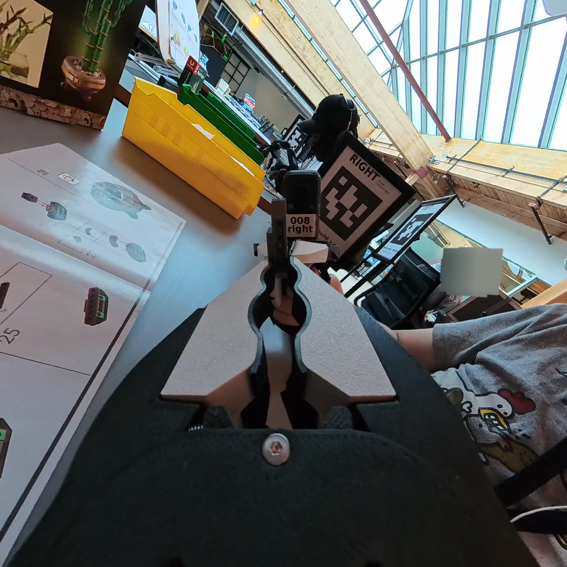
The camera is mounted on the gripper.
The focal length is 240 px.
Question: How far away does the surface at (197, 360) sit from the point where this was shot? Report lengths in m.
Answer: 0.074 m

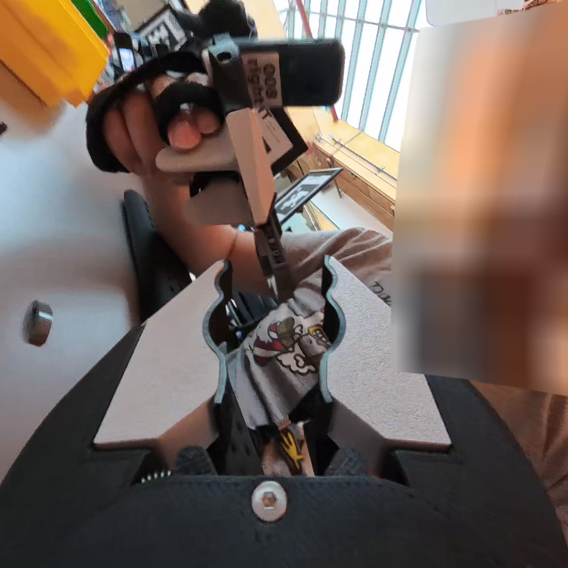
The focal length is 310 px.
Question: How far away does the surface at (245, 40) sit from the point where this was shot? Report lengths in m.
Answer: 0.231 m

